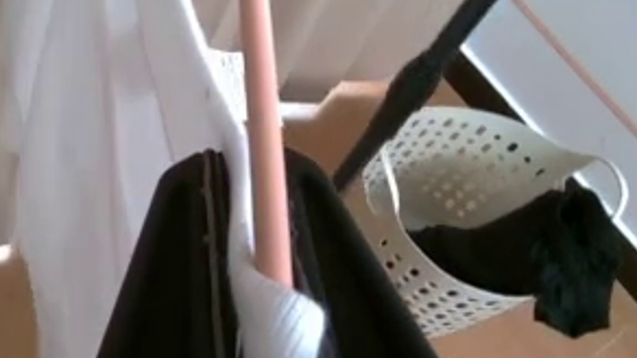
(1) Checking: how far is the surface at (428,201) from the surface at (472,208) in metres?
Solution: approximately 0.09 m
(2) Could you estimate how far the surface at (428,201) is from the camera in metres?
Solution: approximately 1.52 m
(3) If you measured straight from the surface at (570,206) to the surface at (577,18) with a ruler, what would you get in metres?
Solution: approximately 0.47 m
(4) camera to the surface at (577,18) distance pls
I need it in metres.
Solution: approximately 1.53 m
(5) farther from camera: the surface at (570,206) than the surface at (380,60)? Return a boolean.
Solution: false
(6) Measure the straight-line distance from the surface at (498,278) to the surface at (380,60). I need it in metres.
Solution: approximately 0.56 m
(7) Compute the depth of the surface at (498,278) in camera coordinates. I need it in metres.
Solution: approximately 1.26 m
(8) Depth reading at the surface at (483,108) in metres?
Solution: approximately 1.76 m
